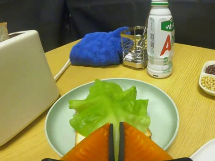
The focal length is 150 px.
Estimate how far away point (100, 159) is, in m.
0.08
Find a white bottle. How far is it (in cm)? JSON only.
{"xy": [160, 39], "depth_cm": 31.2}
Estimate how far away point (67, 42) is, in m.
1.12
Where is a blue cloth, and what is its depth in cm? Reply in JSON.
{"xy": [99, 49], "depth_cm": 41.2}
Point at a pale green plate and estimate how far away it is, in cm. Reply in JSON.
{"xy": [165, 109], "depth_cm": 22.3}
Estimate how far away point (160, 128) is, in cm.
19.6
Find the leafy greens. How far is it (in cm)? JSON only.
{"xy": [108, 107], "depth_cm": 16.7}
